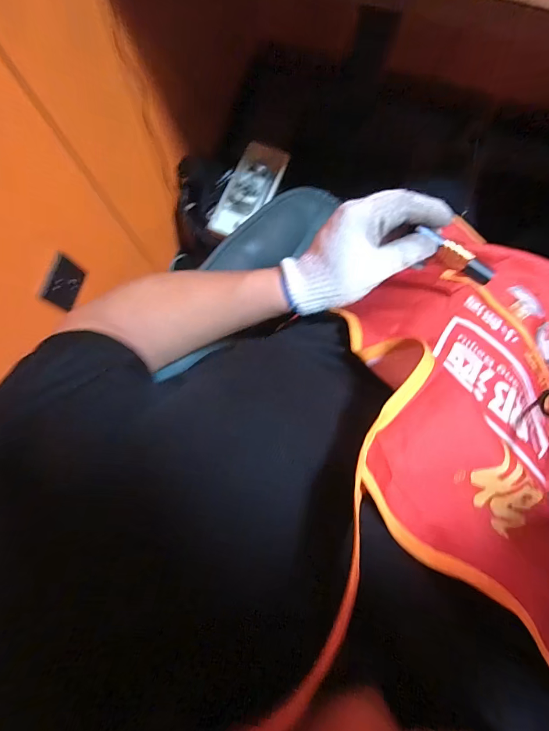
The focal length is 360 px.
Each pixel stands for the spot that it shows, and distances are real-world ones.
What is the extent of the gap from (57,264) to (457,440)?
603 mm

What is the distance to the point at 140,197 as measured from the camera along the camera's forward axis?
0.711 m

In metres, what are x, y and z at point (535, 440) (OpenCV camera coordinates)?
(0.261, 0.075, 0.358)

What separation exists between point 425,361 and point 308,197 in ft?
1.342

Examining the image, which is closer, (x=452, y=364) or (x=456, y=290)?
(x=452, y=364)

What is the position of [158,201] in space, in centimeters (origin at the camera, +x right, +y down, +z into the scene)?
(-25.0, -35.5, 77.2)

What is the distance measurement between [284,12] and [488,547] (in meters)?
1.040

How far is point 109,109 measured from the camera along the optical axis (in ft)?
1.859

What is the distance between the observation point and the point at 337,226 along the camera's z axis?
12.57 inches

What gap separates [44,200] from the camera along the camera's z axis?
50.8 cm

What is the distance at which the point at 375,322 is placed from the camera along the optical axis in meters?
0.345

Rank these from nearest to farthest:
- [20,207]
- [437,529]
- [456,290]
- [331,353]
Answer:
[437,529] < [331,353] < [456,290] < [20,207]

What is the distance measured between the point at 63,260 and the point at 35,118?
19.0 cm

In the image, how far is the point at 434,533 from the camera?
22.4 cm

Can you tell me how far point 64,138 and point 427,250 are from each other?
52.2 cm

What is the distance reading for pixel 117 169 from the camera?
0.630m

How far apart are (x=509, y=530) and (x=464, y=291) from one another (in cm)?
24.6

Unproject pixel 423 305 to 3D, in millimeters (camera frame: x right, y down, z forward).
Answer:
(149, -60, 359)

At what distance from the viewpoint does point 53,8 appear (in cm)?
44.2

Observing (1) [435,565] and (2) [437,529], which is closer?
(1) [435,565]

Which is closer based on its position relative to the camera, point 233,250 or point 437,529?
point 437,529

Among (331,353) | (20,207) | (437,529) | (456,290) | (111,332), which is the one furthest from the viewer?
(20,207)

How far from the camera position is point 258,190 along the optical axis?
81.4cm
